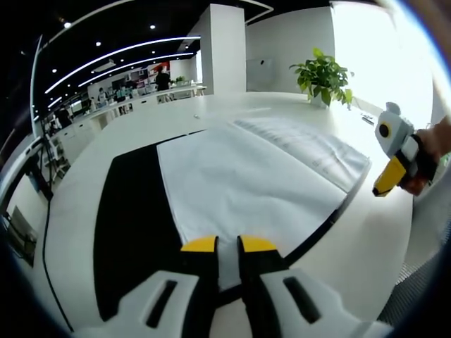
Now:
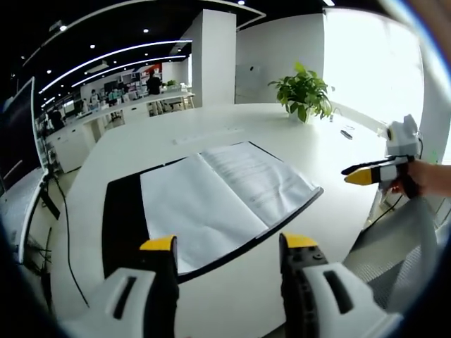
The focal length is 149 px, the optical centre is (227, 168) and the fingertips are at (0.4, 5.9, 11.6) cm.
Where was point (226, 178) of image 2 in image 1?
[275, 142]
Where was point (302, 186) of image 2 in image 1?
[357, 154]
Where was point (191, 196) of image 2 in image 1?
[235, 161]
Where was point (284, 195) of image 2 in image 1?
[344, 161]
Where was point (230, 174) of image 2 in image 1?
[277, 139]
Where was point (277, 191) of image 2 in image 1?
[336, 158]
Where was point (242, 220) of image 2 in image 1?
[314, 186]
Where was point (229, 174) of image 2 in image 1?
[276, 139]
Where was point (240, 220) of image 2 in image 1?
[311, 187]
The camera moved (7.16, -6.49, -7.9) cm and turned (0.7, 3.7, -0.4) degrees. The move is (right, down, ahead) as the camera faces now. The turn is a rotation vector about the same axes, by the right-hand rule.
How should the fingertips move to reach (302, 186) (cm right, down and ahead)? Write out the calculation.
In image 1: (357, 154)
Lens distortion: too large to triangulate
Depth by eye ≈ 30.6 cm
Right of the camera ≈ 17.2 cm
Down from the camera ≈ 4.1 cm
Offset = (right, down, depth) - fingertips = (17.2, 4.1, 30.6) - (0.4, 5.9, 11.6) = (16.8, -1.8, 19.0) cm
Between the fingers? no
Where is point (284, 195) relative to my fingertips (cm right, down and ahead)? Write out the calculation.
In image 1: (344, 161)
Lens distortion: too large to triangulate
Depth by eye ≈ 29.1 cm
Right of the camera ≈ 12.0 cm
Down from the camera ≈ 5.6 cm
Offset = (right, down, depth) - fingertips = (12.0, 5.6, 29.1) - (0.4, 5.9, 11.6) = (11.6, -0.3, 17.5) cm
Between the fingers? no
